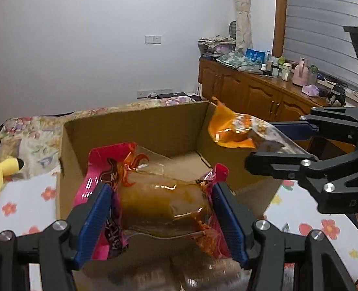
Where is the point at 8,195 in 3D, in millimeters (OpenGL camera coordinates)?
(-342, -110, -288)

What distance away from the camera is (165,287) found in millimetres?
215

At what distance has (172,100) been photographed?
1495 millimetres

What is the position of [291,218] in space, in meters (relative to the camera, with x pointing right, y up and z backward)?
(0.219, -0.141, -0.323)

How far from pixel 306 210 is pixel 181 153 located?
1.026 ft

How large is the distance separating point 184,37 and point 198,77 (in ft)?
1.76

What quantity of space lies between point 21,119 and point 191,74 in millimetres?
1868

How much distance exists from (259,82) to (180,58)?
3.295ft

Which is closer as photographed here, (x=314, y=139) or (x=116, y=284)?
(x=116, y=284)

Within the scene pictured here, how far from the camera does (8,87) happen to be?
1.36 metres

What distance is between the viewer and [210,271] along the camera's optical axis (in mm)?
225

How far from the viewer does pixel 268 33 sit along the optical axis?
5.467 feet

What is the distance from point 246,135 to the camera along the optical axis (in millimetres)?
153

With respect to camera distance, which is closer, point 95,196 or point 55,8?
point 95,196

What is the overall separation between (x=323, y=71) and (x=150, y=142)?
1.73m

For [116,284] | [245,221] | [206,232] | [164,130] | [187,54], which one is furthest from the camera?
[187,54]

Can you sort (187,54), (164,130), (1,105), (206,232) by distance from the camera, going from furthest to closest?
(187,54) → (1,105) → (164,130) → (206,232)

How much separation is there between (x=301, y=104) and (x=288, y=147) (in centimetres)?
131.0

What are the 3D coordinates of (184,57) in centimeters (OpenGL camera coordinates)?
(7.7, 99.3, -212.4)

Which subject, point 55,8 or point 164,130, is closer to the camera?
point 164,130

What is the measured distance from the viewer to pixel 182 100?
4.872ft

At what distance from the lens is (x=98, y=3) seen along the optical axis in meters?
1.39

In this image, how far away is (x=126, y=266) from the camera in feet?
0.72
